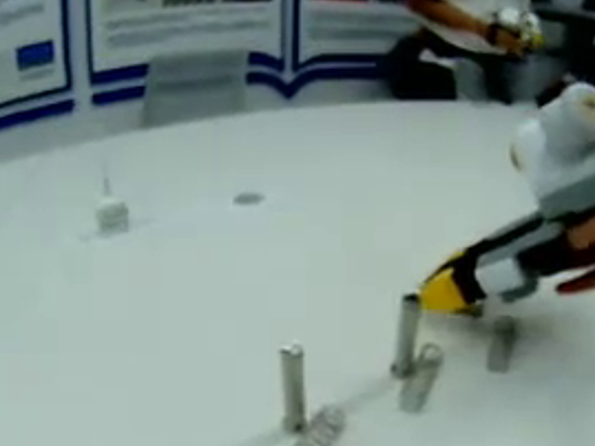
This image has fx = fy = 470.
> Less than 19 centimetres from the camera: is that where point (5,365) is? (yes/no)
no
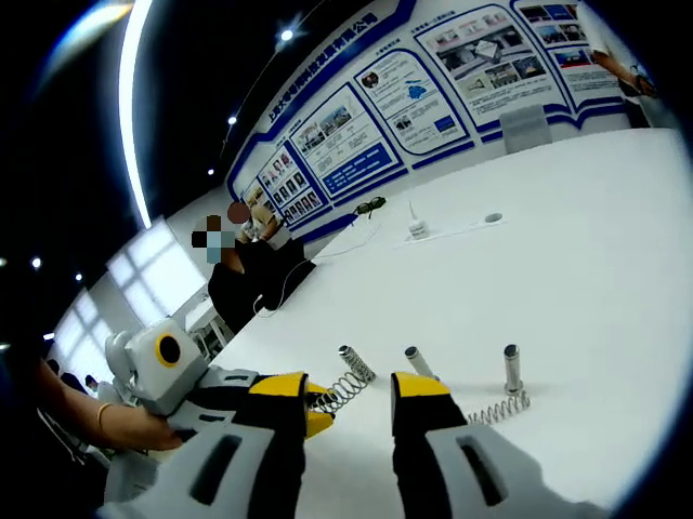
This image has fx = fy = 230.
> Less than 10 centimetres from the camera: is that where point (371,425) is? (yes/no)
no
